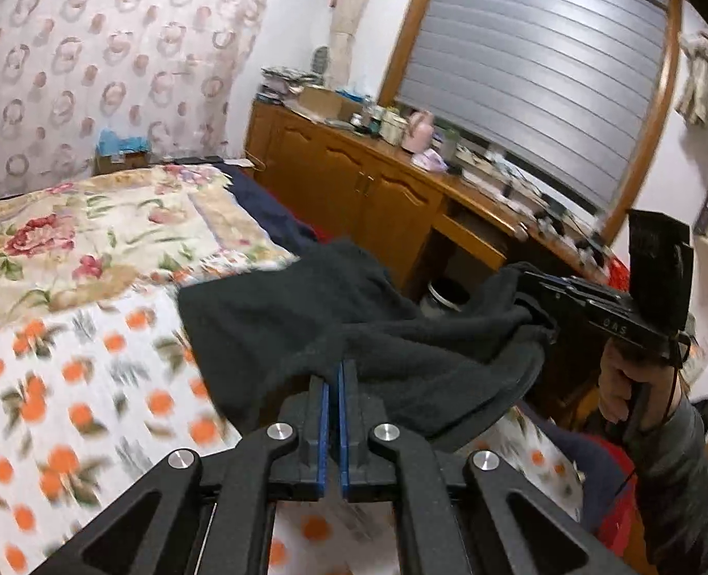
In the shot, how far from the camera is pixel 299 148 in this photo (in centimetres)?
165.5

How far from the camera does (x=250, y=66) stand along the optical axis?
1628 mm

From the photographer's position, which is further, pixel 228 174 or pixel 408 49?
pixel 408 49

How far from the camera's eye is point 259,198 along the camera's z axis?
1.11m

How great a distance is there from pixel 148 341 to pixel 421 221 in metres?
1.20

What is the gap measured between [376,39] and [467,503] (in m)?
2.20

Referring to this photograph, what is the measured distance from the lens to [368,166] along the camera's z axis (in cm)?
138.9

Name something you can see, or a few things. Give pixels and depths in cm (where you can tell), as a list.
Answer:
- cluttered wooden cabinet [368,188]: 142.6 cm
- floral blanket [99,234]: 67.5 cm
- orange-print sheet [74,410]: 15.9 cm
- small black fleece garment [322,322]

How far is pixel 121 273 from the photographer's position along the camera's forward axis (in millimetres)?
596

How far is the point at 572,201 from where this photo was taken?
1.22 metres

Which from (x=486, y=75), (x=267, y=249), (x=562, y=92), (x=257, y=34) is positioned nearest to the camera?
(x=267, y=249)

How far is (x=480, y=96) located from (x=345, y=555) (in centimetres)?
180.6

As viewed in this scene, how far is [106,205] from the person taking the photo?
789 mm

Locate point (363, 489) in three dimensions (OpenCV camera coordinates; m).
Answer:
(0.003, 0.048, 0.066)

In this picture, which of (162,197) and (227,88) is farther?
(227,88)

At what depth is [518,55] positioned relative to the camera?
112.2cm

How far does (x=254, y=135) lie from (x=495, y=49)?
1.59 metres

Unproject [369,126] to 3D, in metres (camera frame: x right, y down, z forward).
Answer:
(0.096, -0.904, 1.639)
